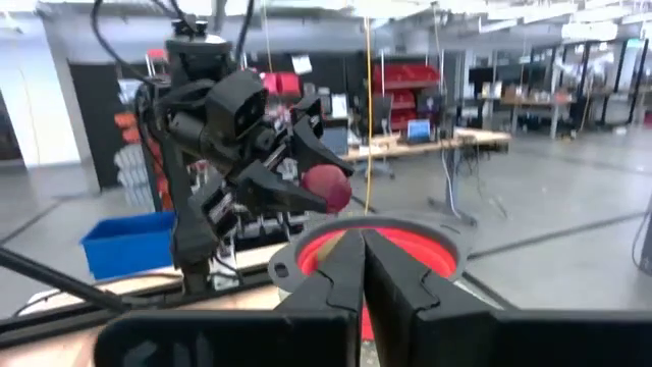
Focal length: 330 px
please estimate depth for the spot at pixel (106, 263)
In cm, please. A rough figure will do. Roughly 210 cm
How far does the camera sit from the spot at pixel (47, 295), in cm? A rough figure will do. Roughly 72 cm
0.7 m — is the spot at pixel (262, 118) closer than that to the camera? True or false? True
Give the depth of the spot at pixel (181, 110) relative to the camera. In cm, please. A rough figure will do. Roughly 35 cm
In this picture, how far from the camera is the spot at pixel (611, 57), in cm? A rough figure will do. Roughly 519 cm
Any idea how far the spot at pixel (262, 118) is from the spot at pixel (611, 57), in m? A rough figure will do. Roughly 6.98 m
